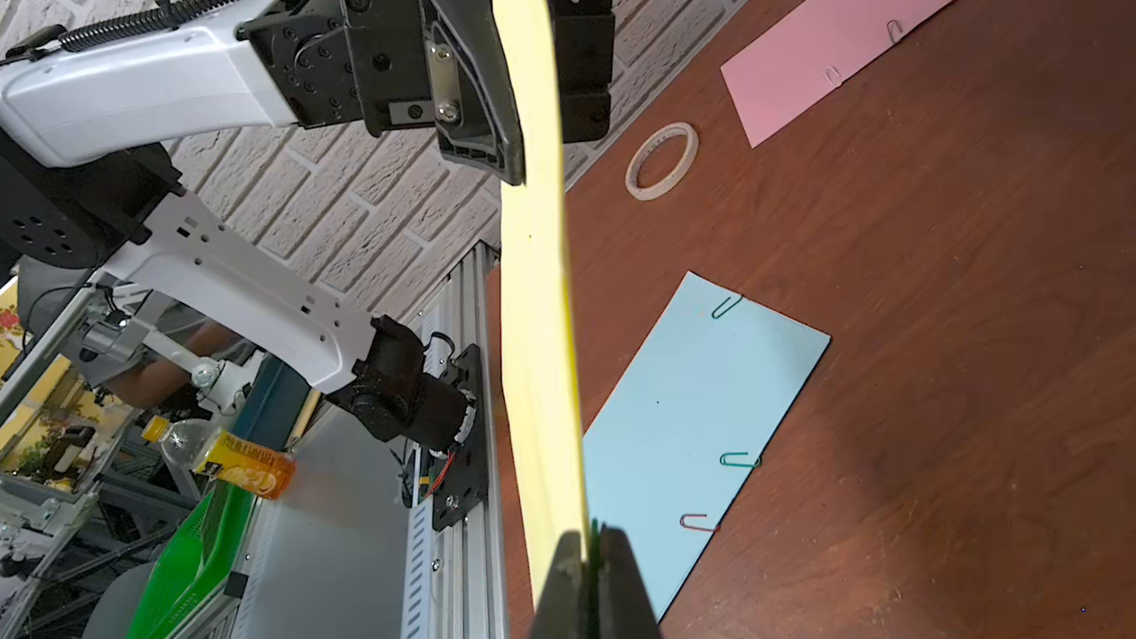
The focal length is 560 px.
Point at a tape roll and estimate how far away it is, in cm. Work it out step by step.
Position in the image: (670, 131)
Endpoints: (630, 193), (694, 129)
Apparent size = √((694 − 630)² + (193 − 129)²) = 91 px
True size ≈ 9.2 cm
Depth = focal length × true size ÷ apparent size = 560 × 9.2 ÷ 91 = 56.6 cm
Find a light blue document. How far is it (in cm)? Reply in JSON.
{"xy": [715, 375], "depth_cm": 39.7}
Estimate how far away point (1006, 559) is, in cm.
23.8
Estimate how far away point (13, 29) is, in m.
0.610
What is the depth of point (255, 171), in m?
0.718
